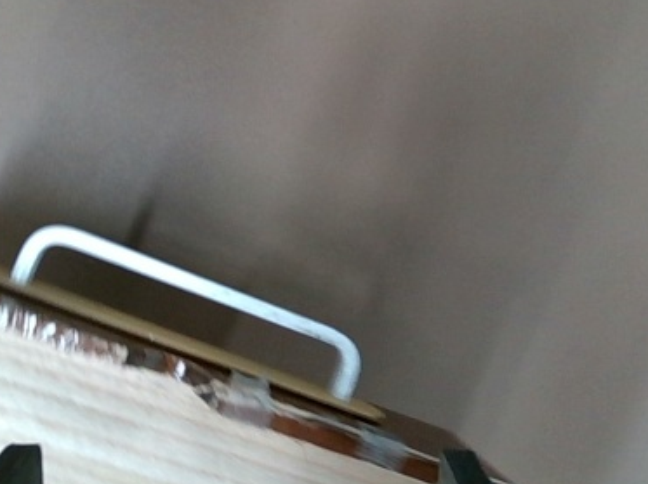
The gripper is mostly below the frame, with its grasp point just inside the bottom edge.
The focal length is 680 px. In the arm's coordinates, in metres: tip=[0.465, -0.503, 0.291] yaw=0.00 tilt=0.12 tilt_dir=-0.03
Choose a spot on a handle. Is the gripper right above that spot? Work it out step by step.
Handle: pixel (191, 287)
Going straight down, the gripper lands at: (219, 262)
Error right in the picture ≈ -0.015 m
Error up in the picture ≈ 0.013 m, after correcting for the viewing angle (in raw pixels, the point is below the landing spot)
Picture right, in the arm's axes = (cos(yaw), sin(yaw)) = (cos(0.00), sin(0.00)) = (1.000, 0.000)
Picture up, in the arm's axes = (-sin(yaw), cos(yaw)) = (0.000, 1.000)
Move = error right × picture right + error up × picture up = -0.015 × (1.000, 0.000) + 0.013 × (0.000, 1.000) = (-0.015, 0.013) m
Goal = tip + move = (0.465, -0.503) + (-0.015, 0.013) = (0.450, -0.490) m
Length of the move = √((-0.015)² + 0.013²) = 0.01985 m
Lined up (within 0.02 m)? 0.01985 < 0.02, so yes
